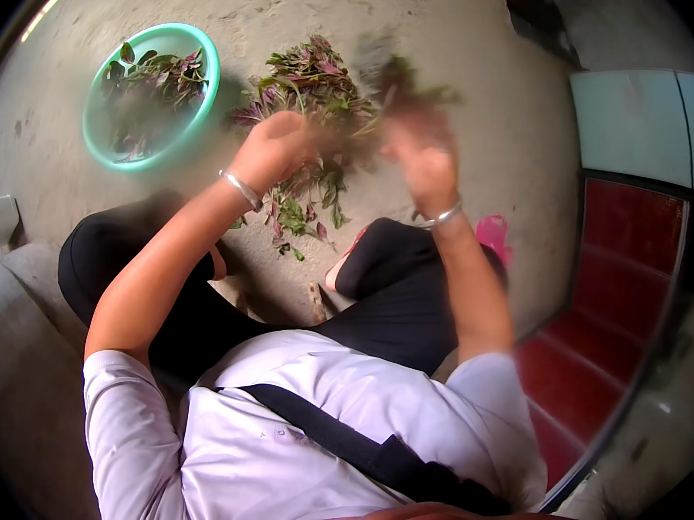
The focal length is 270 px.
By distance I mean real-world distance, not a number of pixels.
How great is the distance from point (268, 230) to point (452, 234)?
48.4cm

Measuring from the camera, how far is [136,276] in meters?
0.18

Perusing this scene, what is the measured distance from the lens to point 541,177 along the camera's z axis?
89.4 cm

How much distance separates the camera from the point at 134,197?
20.20 inches

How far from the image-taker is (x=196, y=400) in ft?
0.61

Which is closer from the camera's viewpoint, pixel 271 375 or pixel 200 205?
pixel 200 205

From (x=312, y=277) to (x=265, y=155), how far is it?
50.4cm

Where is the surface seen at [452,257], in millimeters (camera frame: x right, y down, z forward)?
(118, -3, 282)

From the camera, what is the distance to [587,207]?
1.03 m

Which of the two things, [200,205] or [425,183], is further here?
[425,183]

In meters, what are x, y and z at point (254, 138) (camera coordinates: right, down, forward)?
(-0.091, -0.119, 0.230)

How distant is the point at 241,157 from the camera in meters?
0.22

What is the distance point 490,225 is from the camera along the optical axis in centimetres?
82.8

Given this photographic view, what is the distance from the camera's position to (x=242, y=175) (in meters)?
0.22

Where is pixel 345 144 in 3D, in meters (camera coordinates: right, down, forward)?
(-0.003, -0.287, 0.622)

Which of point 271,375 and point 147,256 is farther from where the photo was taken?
point 271,375

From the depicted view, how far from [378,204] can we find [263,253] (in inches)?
13.10

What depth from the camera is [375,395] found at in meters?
0.20

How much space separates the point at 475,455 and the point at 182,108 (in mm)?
735

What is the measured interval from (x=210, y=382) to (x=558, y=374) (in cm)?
121.8

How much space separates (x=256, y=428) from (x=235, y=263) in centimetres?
54.2
